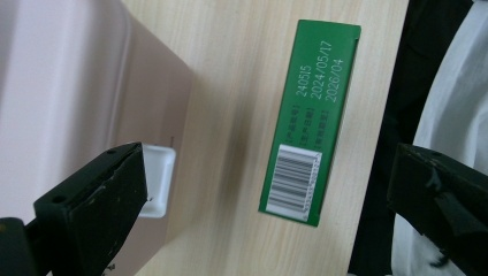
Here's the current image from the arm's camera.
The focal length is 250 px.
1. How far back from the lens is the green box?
Around 11.2 centimeters
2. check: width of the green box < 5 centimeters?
Yes
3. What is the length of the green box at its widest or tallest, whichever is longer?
Around 9.0 centimeters
